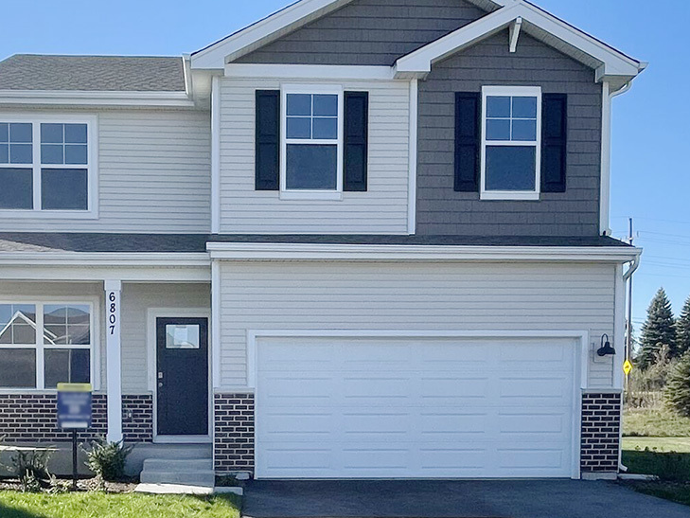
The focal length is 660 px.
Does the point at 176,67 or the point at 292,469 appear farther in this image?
the point at 176,67

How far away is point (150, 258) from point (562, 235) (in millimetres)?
6065

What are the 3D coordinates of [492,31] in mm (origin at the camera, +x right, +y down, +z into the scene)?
(2154, -3343, 9878)

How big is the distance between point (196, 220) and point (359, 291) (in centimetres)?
302

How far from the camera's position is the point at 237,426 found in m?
9.31

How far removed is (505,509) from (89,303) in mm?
6791

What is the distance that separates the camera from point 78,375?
1043 centimetres

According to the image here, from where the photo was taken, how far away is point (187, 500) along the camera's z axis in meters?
7.82

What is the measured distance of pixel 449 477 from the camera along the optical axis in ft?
32.3

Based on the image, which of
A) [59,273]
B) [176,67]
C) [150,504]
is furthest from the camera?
[176,67]

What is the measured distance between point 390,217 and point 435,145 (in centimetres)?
126

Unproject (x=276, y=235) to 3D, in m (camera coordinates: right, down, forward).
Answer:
(-1.01, -0.35, 9.73)

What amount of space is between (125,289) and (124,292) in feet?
0.16

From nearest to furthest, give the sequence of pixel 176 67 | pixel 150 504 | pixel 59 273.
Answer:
pixel 150 504 < pixel 59 273 < pixel 176 67

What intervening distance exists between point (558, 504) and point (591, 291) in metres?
3.07

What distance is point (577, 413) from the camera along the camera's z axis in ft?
32.8

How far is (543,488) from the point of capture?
9457 millimetres

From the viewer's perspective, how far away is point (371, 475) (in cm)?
975

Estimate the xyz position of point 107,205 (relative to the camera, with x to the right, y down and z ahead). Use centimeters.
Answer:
(-384, -87, 1043)

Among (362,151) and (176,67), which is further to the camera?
(176,67)

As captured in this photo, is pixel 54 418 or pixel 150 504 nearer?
pixel 150 504

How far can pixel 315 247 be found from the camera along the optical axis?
9.20m

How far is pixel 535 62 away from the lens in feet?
33.2
